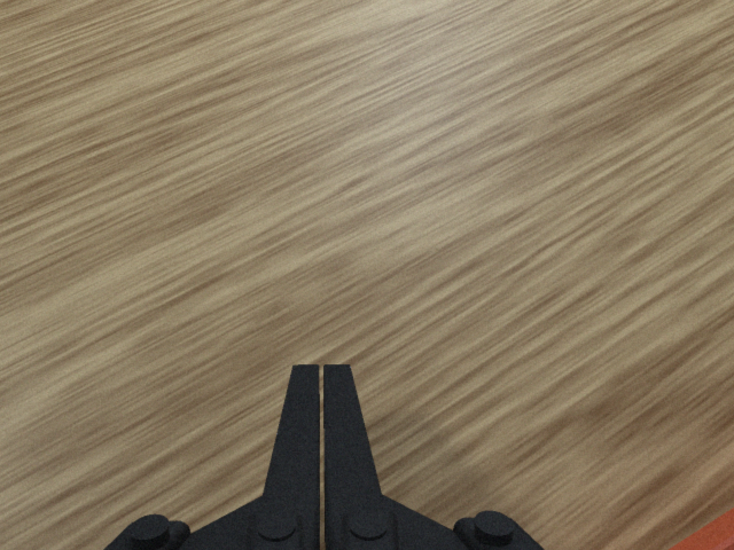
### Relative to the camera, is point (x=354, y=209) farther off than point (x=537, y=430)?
Yes

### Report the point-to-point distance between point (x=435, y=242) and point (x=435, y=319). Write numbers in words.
One inch

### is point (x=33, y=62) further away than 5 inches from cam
Yes

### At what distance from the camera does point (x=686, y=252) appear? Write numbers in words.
Six inches

